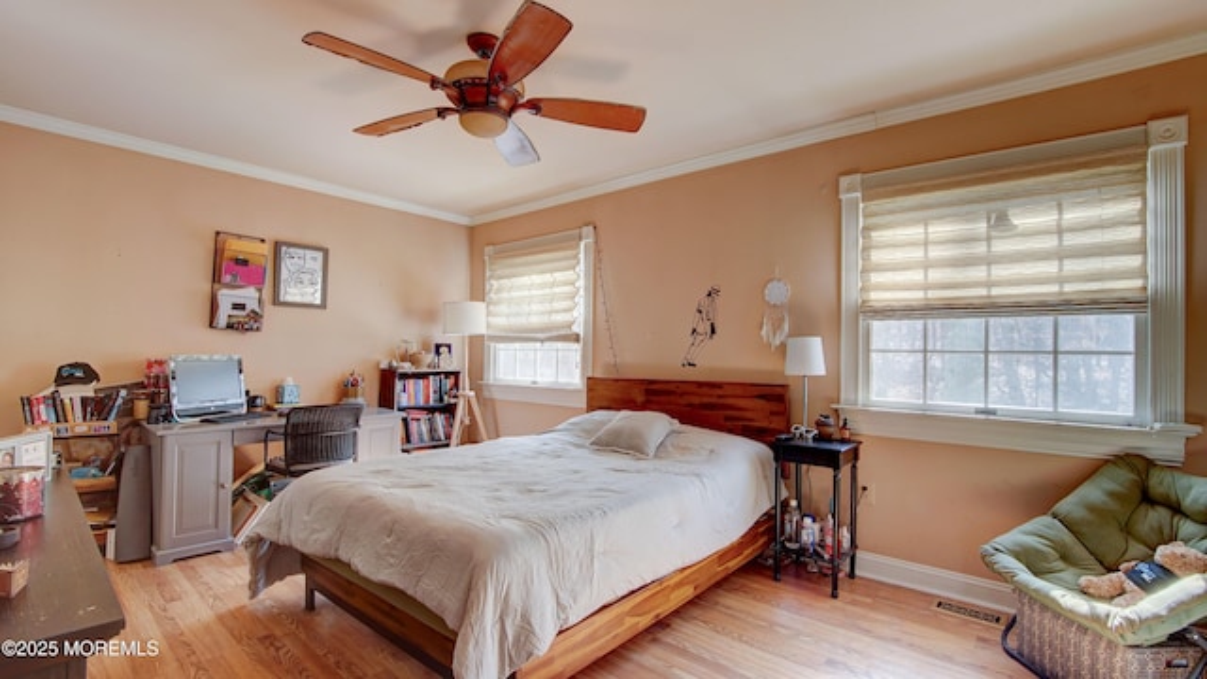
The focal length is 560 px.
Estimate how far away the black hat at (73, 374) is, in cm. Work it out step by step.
Edge pixels: (53, 378), (100, 375)
Physical size ≈ 28.0 cm
Size in pixels = sqrt((100 - 53)^2 + (378 - 375)^2) = 47 px
Distance from the camera = focal length * physical size / size in pixels = 560 * 28.0 / 47 = 333.6 cm
